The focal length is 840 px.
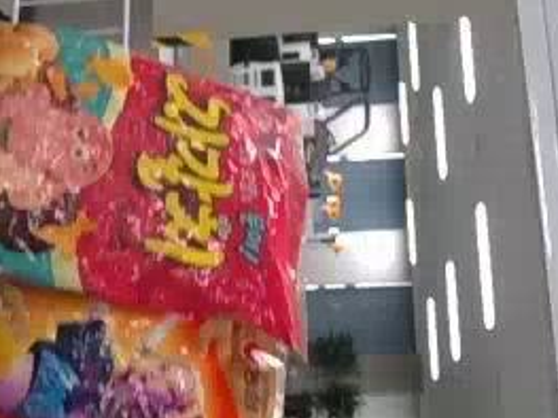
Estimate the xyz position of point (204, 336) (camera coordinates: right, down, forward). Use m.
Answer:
(-0.039, 0.067, 0.436)

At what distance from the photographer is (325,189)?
7809 millimetres

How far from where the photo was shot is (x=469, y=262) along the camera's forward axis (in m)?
6.717

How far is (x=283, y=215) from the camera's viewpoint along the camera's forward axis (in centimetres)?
47.0

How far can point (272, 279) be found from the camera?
44.5cm

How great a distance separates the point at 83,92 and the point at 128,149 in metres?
0.042

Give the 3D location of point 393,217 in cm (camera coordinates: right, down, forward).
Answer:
(101.5, 9.0, 765.5)

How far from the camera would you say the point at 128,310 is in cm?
42.7

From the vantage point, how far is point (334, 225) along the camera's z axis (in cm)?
770.5

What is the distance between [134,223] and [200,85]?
0.115 meters

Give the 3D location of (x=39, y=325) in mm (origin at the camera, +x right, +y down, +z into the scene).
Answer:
(-120, 59, 409)

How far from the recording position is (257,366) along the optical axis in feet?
1.449

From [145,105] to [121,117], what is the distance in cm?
1.8

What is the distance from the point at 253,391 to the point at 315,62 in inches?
292.98

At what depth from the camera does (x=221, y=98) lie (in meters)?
0.503

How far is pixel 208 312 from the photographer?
0.429 metres
